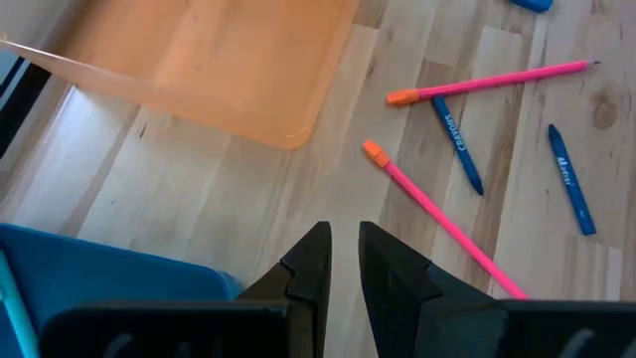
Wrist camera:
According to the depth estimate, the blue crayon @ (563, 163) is 244 millimetres from the camera.
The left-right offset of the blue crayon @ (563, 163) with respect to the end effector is 176 millimetres right.
